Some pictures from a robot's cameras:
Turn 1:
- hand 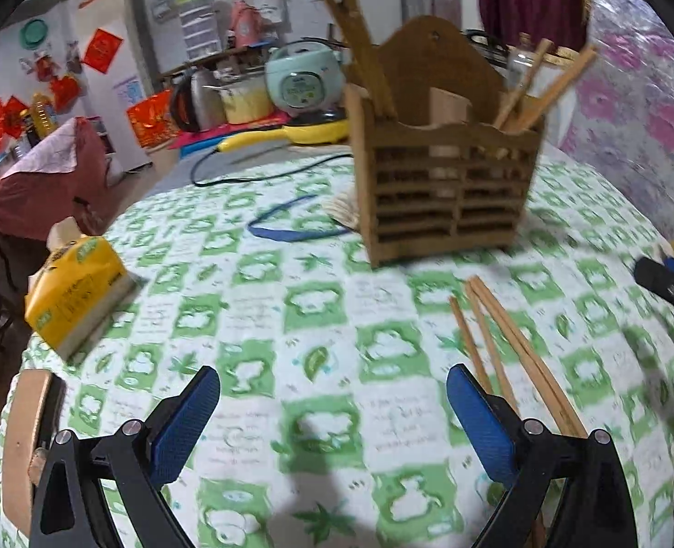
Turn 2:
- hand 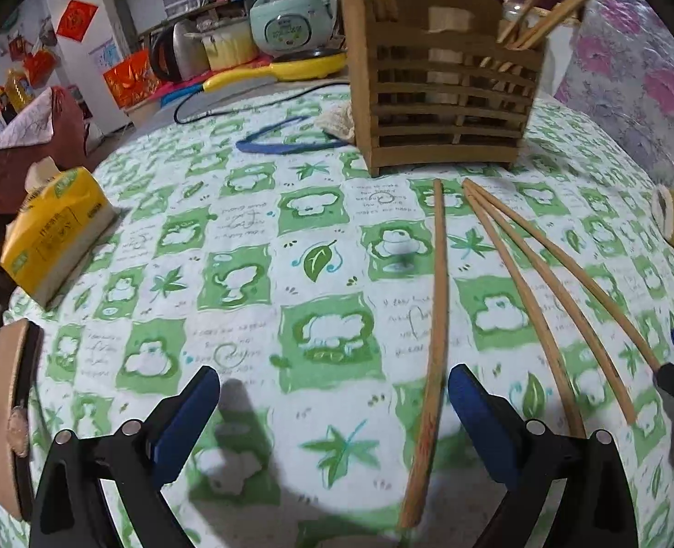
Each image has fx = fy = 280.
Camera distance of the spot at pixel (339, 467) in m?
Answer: 0.092
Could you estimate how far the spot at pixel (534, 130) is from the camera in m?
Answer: 0.269
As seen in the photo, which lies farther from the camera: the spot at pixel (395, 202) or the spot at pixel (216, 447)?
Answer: spot at pixel (395, 202)
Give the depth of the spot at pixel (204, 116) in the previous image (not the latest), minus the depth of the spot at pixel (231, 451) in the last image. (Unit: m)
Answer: 0.637
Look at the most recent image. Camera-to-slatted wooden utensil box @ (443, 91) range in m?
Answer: 0.154
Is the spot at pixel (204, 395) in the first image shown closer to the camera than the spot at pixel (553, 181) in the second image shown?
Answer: Yes.
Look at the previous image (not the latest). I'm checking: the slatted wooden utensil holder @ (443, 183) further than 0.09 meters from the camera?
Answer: Yes.
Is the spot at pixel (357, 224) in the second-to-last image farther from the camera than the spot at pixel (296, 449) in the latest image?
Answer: Yes.
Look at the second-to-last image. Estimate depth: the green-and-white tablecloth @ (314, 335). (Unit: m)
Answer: 0.183
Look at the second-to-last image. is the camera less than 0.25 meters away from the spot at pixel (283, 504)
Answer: Yes.
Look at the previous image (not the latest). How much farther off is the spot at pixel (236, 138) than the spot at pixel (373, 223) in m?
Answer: 0.280
